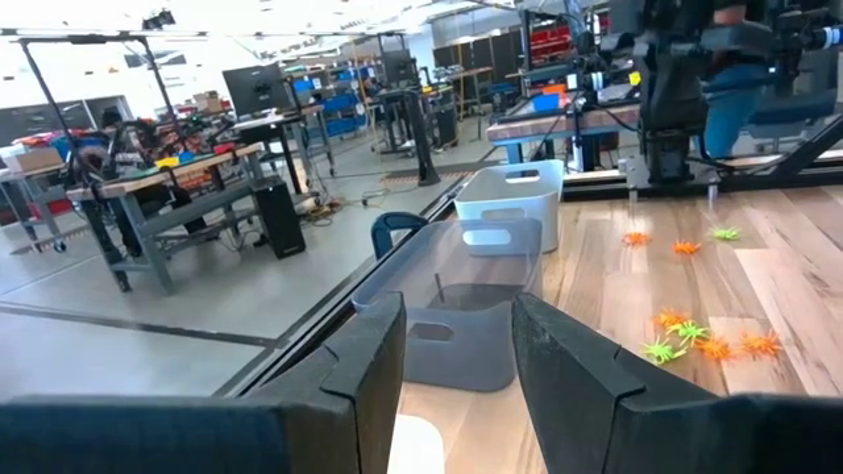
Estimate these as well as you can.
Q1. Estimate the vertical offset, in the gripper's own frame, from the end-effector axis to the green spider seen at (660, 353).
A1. down by 149 millimeters

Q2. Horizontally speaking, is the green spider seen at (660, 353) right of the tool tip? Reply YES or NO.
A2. YES

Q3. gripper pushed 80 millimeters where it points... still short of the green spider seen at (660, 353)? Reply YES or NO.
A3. YES

